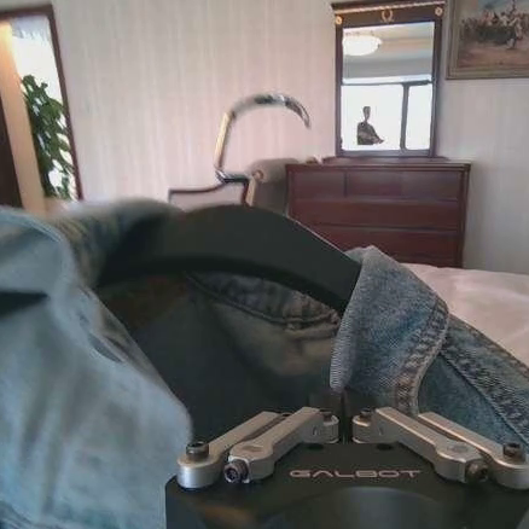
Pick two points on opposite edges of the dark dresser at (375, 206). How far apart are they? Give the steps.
Physical size: about 114.1 cm
Endpoints: (288, 199), (465, 214)
Size in the image = sqrt((465 - 288)^2 + (214 - 199)^2) = 178 px
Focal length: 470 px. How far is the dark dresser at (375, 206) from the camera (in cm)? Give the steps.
Distance = focal length * physical size / size in the image = 470 * 114.1 / 178 = 301.3 cm
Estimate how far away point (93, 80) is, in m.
3.830
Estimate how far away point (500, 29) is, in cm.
292.2
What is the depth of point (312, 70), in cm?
333.8
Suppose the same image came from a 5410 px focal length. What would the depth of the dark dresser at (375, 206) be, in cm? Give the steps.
Distance = focal length * physical size / size in the image = 5410 * 114.1 / 178 = 3467.9 cm
